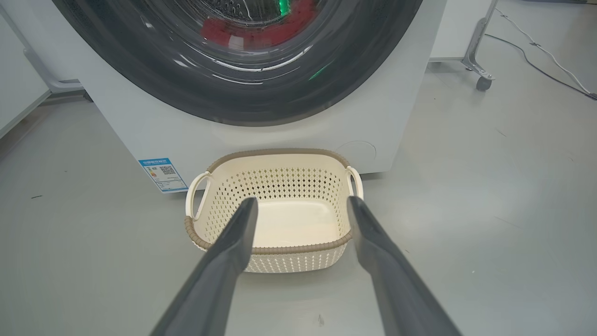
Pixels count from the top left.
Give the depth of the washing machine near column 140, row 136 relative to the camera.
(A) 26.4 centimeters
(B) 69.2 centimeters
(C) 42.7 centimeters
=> C
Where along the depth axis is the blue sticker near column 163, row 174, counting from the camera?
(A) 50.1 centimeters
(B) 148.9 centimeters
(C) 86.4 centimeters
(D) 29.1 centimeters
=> A
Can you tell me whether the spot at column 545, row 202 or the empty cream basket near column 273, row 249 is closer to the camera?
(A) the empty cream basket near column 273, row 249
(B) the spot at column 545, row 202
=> A
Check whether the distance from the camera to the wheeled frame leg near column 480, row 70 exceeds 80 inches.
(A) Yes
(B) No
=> B
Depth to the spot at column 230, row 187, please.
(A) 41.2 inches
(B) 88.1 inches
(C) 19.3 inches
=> C
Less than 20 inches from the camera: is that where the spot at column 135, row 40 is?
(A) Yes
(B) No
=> A
